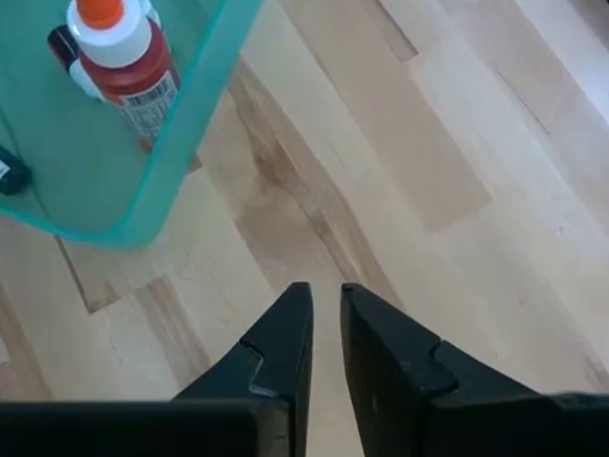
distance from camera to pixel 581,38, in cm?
28.7 centimetres
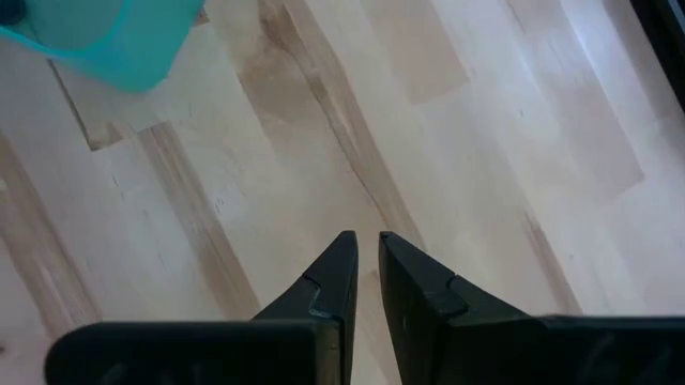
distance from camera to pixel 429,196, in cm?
21.3 centimetres
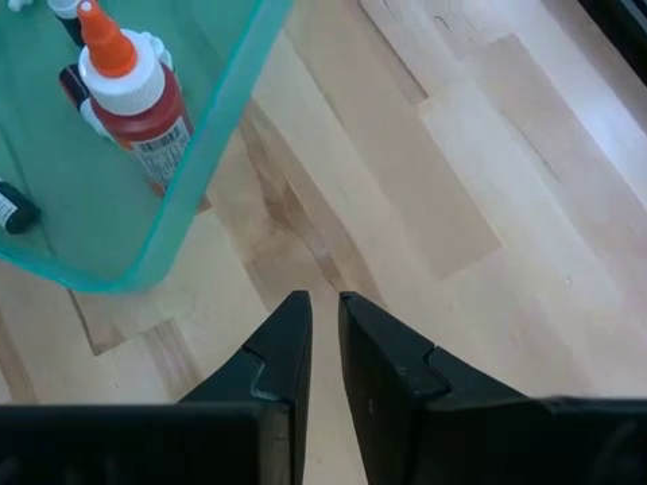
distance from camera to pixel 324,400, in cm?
22.2 centimetres
